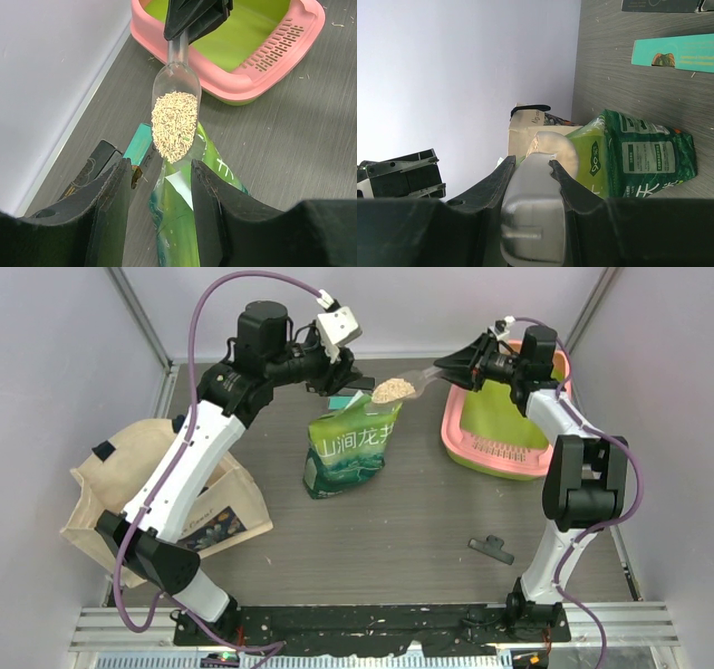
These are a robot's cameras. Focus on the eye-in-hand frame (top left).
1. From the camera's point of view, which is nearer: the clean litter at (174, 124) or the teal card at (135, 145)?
the clean litter
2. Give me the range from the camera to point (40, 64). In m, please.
0.52 metres
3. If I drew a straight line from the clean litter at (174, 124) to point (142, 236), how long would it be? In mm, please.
288 millimetres
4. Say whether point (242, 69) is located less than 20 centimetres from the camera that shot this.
nope
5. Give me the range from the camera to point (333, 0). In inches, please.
24 inches
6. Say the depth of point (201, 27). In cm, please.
34 centimetres
